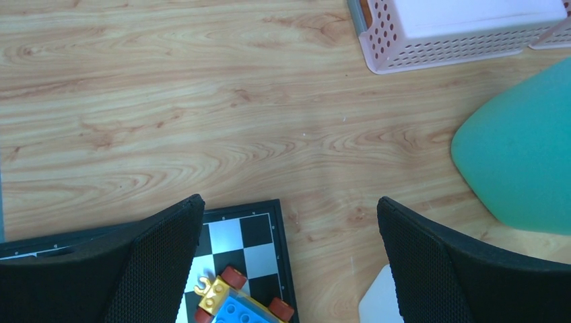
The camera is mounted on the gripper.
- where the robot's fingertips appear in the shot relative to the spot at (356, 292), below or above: above
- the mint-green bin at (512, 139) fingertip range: 313 millimetres
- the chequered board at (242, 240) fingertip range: 212 millimetres
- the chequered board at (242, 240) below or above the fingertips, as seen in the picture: below
